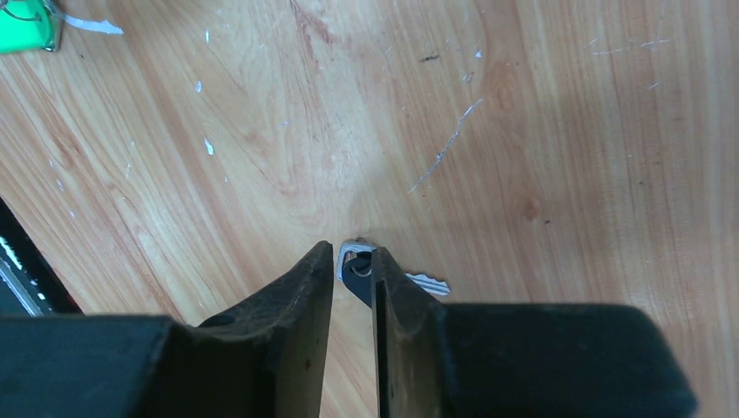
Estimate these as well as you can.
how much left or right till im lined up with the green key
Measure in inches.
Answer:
5.4 to the left
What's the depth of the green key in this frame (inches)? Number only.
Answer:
6.3
